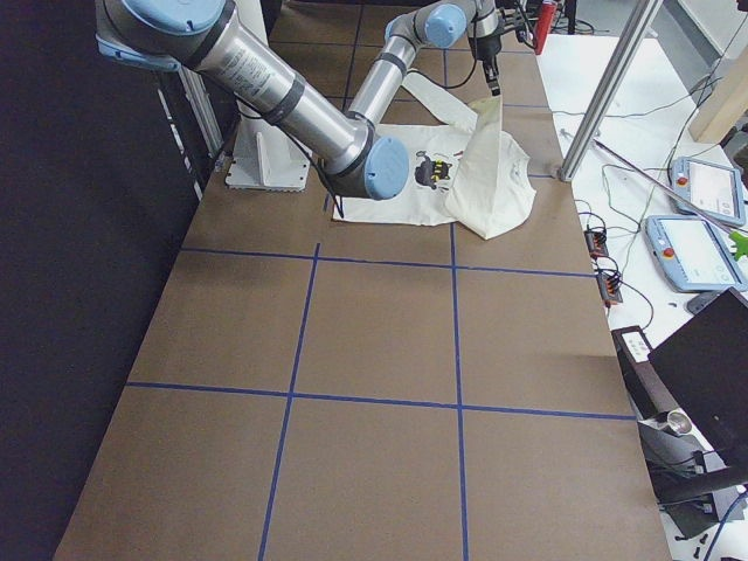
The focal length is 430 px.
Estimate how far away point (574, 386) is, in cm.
103.3
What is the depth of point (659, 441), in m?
1.023
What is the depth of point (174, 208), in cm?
131.7
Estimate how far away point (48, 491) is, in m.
0.874
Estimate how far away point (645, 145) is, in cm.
170.8
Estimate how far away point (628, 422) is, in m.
0.978
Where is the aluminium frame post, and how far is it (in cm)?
(641, 19), 101.5 cm
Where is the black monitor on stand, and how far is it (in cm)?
(688, 392), 92.7 cm
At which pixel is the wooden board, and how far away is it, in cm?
(725, 105), 159.2 cm
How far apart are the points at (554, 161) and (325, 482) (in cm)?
124.1
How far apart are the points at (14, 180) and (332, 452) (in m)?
0.784
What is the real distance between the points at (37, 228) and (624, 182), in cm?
174.6
